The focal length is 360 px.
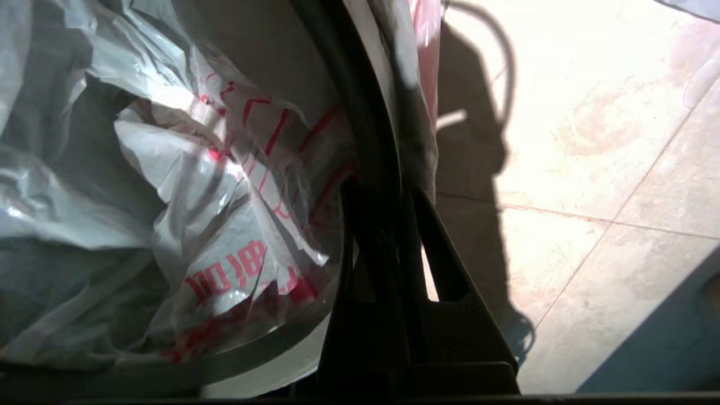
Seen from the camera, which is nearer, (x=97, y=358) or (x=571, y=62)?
(x=97, y=358)

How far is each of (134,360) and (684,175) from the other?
58.3 centimetres

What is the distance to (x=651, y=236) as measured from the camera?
19.57 inches

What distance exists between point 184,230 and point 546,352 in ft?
2.222

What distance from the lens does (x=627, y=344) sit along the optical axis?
2.086ft

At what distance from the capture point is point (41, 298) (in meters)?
0.184

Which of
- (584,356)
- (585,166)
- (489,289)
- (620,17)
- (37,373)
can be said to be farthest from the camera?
(584,356)

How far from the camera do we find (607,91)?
38.2 centimetres

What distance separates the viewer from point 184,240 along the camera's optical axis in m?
0.184

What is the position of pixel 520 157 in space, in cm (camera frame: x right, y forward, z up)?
(18.8, 42.6, 5.5)

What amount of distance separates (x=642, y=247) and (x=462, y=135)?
330mm

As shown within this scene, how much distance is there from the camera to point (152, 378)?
0.167m

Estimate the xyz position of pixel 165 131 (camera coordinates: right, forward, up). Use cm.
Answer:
(-10.4, 19.1, 3.8)

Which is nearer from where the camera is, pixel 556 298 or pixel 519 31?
pixel 519 31

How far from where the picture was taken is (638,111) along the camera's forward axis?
1.295 feet

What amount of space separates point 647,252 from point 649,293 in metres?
0.096

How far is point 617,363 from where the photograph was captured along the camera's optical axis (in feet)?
2.195
